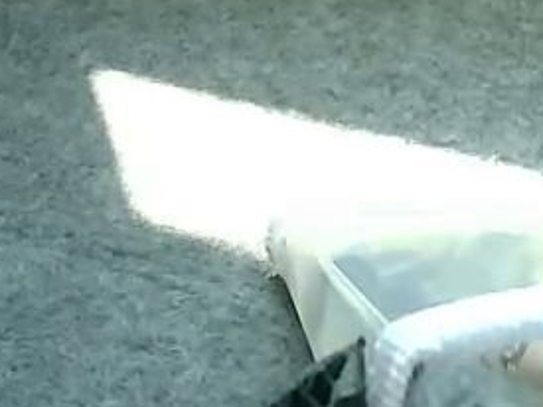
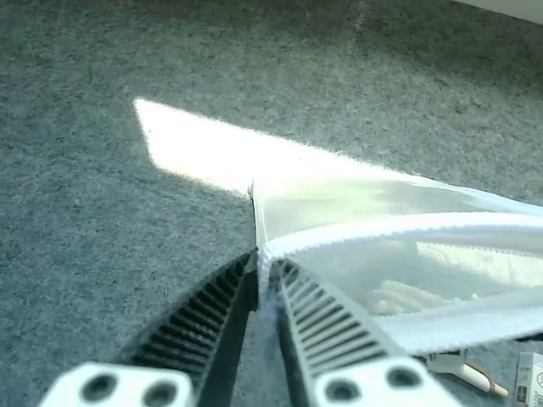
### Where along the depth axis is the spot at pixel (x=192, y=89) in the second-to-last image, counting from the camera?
Approximately 36.3 cm

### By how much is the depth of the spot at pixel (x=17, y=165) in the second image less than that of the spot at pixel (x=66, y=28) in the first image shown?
7.8 cm

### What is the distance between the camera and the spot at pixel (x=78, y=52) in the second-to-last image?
Approximately 37.7 cm

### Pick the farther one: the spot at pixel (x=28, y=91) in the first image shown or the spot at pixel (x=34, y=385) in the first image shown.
The spot at pixel (x=28, y=91) in the first image shown

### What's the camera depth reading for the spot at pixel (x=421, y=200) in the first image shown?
Approximately 32.8 cm

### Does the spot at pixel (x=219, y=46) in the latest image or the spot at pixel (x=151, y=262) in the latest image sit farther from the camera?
The spot at pixel (x=219, y=46) in the latest image

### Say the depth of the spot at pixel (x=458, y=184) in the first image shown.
Approximately 33.0 cm

